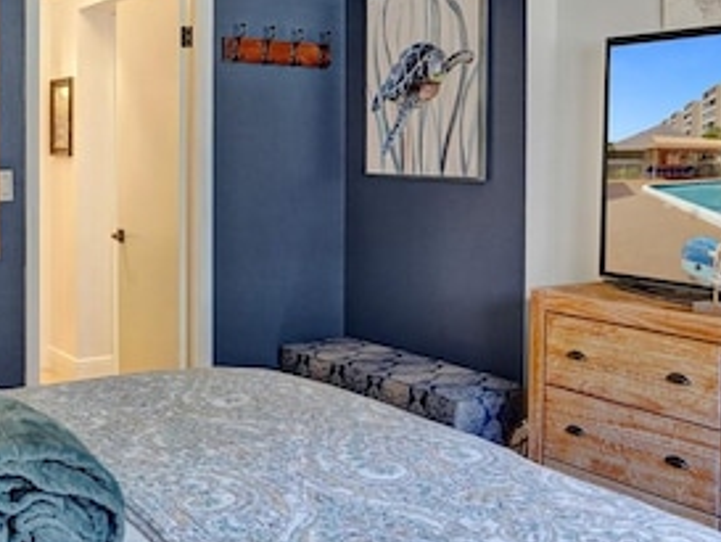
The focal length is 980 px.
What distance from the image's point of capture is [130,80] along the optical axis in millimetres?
4685

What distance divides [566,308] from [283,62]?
6.29 ft

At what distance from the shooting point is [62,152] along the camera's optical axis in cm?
550

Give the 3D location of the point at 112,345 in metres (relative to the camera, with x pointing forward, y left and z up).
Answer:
(5.39, 1.39, -0.41)

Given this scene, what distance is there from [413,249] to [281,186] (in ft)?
2.30

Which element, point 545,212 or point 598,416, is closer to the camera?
point 598,416

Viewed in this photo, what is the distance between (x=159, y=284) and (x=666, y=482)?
8.04 ft

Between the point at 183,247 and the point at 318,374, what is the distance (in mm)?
827

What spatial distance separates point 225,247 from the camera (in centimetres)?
440

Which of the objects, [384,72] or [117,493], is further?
[384,72]

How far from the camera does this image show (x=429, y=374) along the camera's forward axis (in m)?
3.95

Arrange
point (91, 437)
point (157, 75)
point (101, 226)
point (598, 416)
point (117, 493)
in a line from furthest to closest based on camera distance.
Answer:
point (101, 226)
point (157, 75)
point (598, 416)
point (91, 437)
point (117, 493)

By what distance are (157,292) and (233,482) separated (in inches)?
114

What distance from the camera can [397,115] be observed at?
4.34 metres

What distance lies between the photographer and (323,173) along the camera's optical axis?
468 cm

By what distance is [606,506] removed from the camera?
67.4 inches

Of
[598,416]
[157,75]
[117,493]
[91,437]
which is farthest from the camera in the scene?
[157,75]

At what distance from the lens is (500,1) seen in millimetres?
3853

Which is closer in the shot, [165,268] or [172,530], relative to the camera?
[172,530]

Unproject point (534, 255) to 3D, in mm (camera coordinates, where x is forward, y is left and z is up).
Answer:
(3780, -653, 68)

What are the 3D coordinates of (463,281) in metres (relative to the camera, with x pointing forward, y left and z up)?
(4.12, -0.42, -0.04)

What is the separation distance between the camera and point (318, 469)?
6.05 ft

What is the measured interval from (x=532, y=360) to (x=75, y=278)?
118 inches
